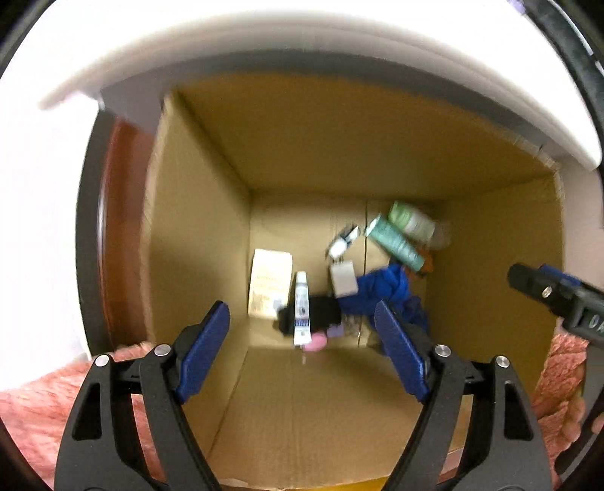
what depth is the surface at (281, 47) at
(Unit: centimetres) 6.3 cm, roughly.
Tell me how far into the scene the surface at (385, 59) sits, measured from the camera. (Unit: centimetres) It's 6.6 cm away.
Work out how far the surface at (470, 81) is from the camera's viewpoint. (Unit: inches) It's roughly 2.5 in from the lens.
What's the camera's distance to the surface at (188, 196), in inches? Depth: 5.1 in.
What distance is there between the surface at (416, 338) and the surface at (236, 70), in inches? About 5.2 in, straight-line.
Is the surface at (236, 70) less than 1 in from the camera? Nope.
